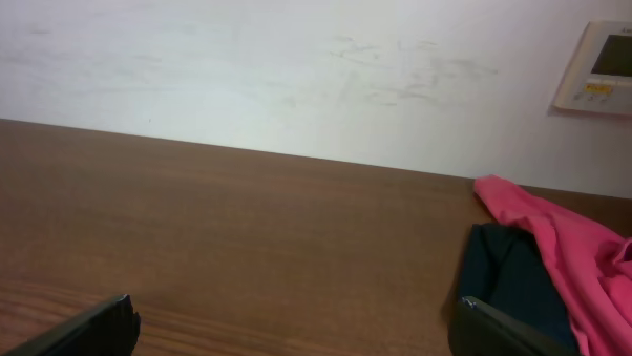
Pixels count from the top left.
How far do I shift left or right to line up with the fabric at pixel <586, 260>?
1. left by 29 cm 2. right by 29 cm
2
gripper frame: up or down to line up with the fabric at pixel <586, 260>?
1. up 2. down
2
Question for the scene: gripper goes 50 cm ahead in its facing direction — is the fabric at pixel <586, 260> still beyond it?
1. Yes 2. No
2
